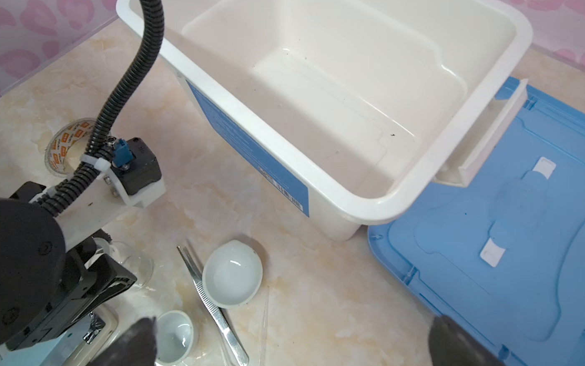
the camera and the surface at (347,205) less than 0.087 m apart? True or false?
False

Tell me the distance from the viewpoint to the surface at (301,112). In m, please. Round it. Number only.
0.41

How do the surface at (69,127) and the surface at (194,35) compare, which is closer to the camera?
surface at (194,35)

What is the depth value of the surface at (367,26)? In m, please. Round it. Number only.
0.33

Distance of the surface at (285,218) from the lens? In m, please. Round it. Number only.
0.35

